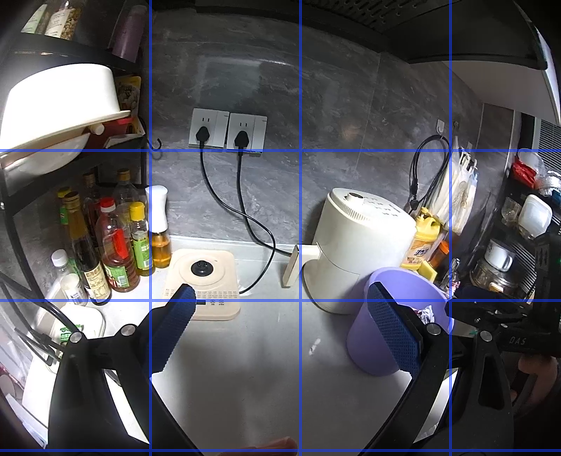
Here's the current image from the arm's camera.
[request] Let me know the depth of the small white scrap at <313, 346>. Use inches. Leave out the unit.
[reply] 15.4
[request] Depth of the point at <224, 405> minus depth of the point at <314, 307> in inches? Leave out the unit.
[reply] -9.8
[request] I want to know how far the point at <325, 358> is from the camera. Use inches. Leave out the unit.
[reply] 14.4
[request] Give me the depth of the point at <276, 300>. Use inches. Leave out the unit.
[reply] 19.6
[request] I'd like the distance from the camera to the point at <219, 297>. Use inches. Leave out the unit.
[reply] 17.0
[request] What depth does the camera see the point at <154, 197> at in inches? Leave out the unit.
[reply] 16.5
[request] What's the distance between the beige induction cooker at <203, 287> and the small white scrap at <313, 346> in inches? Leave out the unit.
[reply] 10.6
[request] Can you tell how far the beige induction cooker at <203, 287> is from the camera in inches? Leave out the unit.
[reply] 17.6
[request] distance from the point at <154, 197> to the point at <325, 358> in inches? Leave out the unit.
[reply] 19.5
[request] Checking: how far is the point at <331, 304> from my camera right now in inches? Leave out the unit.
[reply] 18.3
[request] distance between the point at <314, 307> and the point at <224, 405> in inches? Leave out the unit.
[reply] 12.4
